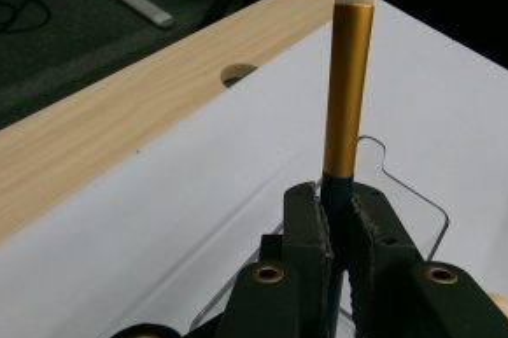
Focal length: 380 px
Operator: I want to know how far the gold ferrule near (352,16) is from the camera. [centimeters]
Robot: 7.8 centimeters
